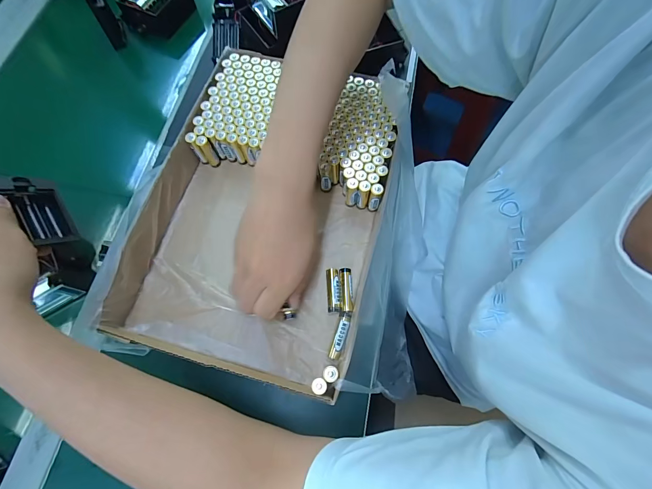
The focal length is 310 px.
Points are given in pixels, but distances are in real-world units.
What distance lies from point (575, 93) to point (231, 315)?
1.164 feet

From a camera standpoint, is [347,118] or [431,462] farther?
[347,118]

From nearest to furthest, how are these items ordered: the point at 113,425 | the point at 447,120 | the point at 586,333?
the point at 586,333 → the point at 113,425 → the point at 447,120

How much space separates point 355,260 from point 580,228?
0.21 meters

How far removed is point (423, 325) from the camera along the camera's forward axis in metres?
0.43

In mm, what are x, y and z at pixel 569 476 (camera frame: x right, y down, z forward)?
(121, 116, 156)

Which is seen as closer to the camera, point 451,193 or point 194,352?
point 194,352

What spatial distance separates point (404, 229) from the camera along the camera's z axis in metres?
0.42

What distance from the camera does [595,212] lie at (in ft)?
0.65

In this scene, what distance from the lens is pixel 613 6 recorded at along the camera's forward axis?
0.600 feet

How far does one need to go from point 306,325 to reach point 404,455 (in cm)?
16.5

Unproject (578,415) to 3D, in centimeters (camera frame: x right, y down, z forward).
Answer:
(14.1, 9.6, 17.5)

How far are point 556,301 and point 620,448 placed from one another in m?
0.10

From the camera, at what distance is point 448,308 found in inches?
15.66

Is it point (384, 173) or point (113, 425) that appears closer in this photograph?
point (113, 425)

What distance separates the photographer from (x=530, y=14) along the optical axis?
22.4cm

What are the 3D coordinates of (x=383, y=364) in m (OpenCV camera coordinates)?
(0.069, 0.143, 0.371)

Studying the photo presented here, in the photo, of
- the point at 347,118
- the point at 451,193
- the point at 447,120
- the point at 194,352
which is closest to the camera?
the point at 194,352

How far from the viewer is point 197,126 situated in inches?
15.07

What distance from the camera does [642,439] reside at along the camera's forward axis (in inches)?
5.80

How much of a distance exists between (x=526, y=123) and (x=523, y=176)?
41 millimetres

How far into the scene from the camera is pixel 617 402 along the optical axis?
16.5 centimetres

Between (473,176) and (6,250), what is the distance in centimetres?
45.5
